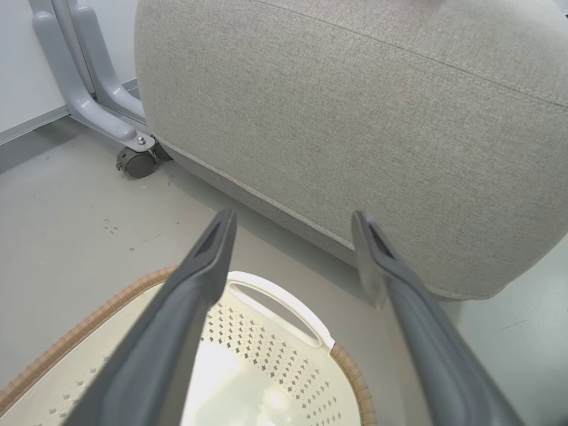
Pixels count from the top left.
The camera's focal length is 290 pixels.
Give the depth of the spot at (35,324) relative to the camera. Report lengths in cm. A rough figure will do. 36 cm.
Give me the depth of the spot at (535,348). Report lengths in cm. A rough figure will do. 42 cm.
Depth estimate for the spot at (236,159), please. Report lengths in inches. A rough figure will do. 15 in.
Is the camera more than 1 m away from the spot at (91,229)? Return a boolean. False
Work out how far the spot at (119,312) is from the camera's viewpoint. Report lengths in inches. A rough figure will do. 10 in.
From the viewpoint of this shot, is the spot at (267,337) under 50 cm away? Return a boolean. True
